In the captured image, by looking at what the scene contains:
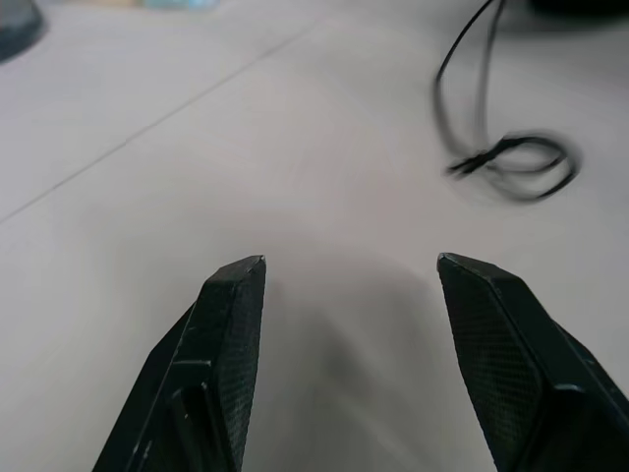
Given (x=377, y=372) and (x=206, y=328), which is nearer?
(x=206, y=328)

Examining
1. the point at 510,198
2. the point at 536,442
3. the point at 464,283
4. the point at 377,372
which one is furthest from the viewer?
the point at 510,198

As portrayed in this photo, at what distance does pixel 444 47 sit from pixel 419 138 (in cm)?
6.9

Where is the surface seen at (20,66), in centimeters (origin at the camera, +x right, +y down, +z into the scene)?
(-21.1, -12.3, 27.5)

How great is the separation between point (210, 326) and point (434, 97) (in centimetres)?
15.9

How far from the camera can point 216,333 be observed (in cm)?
6.5

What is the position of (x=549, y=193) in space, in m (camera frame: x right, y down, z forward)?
(0.088, -0.016, 0.143)

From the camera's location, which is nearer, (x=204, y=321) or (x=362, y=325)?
(x=204, y=321)

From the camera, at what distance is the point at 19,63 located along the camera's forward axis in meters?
0.278

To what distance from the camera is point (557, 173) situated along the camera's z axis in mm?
147

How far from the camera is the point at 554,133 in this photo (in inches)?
6.21

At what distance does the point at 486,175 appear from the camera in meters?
0.151

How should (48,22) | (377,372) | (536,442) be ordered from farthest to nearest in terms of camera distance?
(48,22) → (377,372) → (536,442)

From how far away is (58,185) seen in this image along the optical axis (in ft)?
0.633

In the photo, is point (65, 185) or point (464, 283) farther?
point (65, 185)

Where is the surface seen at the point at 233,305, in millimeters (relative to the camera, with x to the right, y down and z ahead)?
(-15, 12, 71)

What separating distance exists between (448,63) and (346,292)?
139mm

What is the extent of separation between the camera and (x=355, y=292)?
12.4 cm

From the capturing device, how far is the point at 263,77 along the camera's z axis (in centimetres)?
22.0

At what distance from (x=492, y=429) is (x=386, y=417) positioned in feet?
0.112

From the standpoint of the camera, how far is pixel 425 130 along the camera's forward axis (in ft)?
0.561

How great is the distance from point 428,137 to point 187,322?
13.6cm
